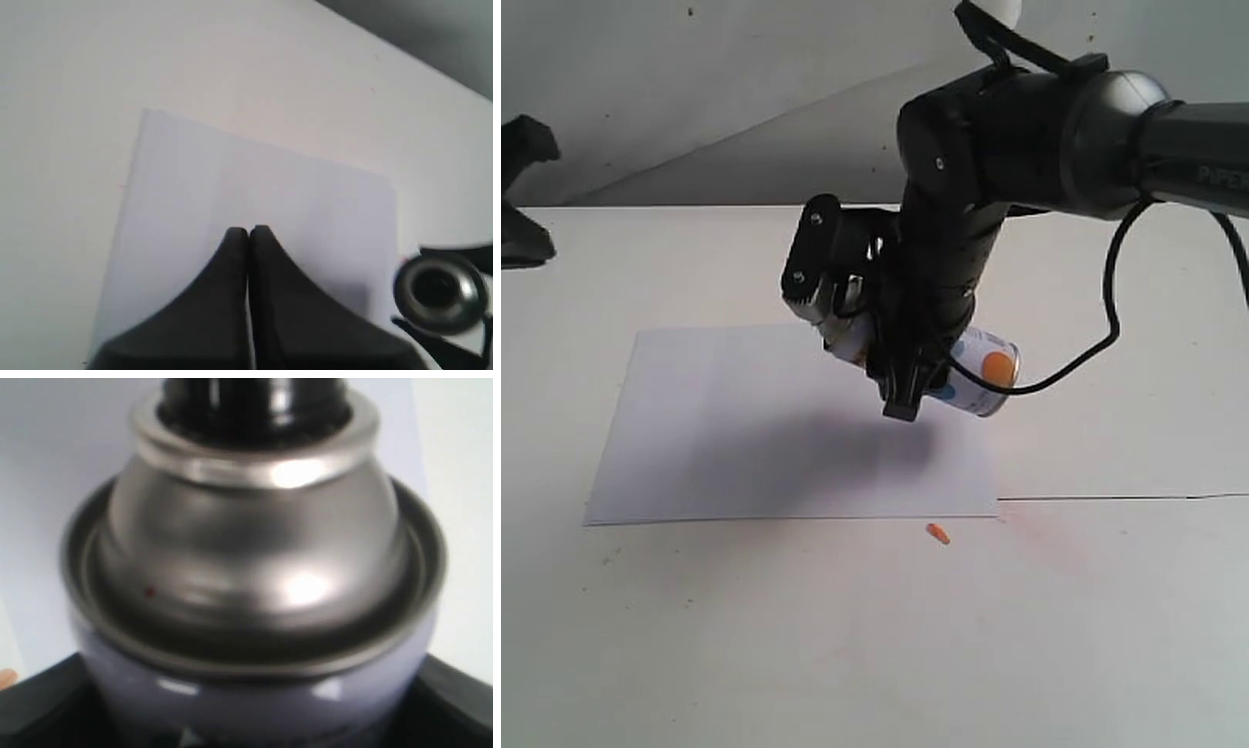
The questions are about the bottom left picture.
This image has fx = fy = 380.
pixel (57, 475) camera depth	17 cm
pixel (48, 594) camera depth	17 cm
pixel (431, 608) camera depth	21 cm
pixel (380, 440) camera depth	20 cm
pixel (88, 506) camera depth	17 cm
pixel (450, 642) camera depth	24 cm
